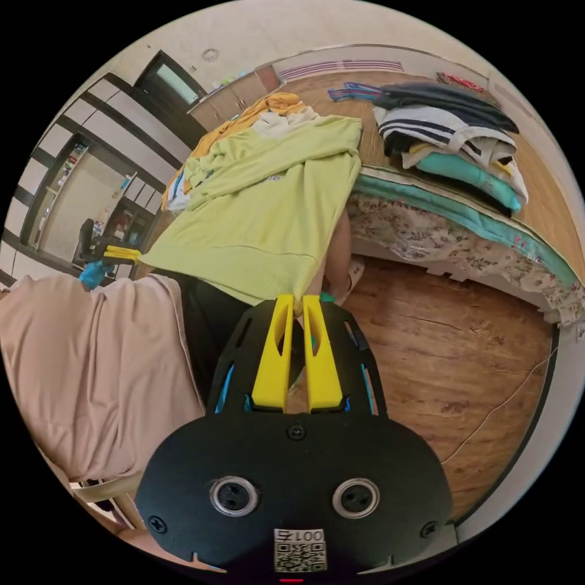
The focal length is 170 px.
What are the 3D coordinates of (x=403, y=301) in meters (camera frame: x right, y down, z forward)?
(0.526, 0.024, 0.724)

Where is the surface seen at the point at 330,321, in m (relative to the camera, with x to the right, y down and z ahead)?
(0.020, 0.014, 0.092)

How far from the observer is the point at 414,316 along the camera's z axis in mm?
690

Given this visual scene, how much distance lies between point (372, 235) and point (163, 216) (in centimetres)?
317.7

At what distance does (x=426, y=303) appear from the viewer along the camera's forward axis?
2.225 feet

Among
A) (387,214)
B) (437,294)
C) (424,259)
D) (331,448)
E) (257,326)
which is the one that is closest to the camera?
(331,448)

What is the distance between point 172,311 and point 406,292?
88.9 centimetres

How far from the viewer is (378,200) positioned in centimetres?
35.4

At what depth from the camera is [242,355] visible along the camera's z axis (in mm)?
74

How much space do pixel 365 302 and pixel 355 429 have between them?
819 mm

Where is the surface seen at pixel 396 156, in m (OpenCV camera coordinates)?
(0.250, -0.341, 0.287)

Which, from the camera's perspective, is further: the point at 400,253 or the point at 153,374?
the point at 400,253

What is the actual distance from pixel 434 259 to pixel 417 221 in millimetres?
197

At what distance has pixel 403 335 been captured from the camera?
0.691 metres

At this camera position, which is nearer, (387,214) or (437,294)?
(387,214)

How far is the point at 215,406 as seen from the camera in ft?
0.178

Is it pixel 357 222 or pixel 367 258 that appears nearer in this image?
pixel 357 222

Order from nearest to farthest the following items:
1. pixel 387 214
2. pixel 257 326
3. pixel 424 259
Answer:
pixel 257 326, pixel 387 214, pixel 424 259

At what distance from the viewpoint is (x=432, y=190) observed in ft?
0.836

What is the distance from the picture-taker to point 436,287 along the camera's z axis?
672mm

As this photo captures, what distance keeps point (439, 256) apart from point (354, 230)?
296 millimetres

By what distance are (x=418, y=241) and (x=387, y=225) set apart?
0.103 m

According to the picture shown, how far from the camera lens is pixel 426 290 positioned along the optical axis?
0.689 metres
